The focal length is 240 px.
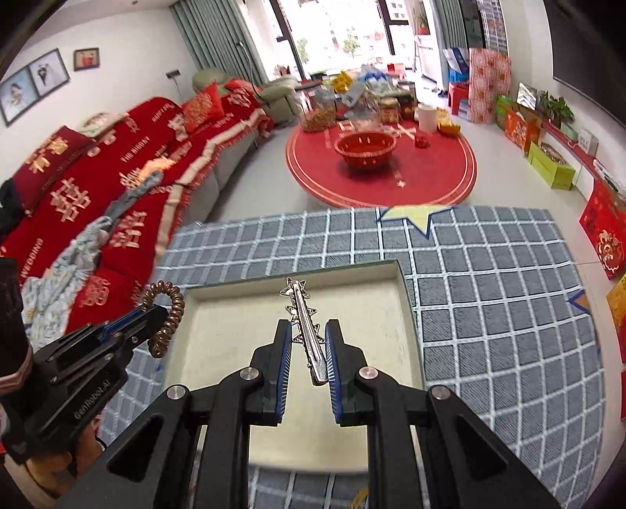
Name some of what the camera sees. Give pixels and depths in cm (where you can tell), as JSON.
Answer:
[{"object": "hair tie", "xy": [177, 305]}, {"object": "tray", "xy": [234, 313], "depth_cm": 30.8}, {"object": "grey checked cloth", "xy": [490, 294], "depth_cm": 22.7}, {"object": "round red table", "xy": [394, 166], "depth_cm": 61.4}, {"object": "red-covered sofa", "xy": [117, 176], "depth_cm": 111.2}]

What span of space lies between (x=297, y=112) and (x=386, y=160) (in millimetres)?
1925

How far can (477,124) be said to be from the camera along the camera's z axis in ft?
4.908

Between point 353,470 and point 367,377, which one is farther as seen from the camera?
point 353,470

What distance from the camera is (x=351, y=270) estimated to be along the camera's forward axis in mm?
270

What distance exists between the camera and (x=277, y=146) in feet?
6.318

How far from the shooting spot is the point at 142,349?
31.8cm

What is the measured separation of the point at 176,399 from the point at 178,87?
10.171ft

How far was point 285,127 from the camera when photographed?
2.205m

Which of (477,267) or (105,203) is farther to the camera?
(105,203)

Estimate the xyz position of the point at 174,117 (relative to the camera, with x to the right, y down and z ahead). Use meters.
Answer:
(-1.143, -1.300, 1.551)

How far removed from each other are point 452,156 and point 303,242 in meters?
0.597

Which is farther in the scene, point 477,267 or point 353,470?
point 477,267

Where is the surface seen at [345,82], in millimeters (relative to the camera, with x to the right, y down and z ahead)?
(216, -1029, 1040)

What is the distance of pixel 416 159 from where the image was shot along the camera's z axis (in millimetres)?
614

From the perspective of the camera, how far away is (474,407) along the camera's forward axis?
164 mm

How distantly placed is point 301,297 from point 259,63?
3.332 metres

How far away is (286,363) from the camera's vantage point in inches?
3.51
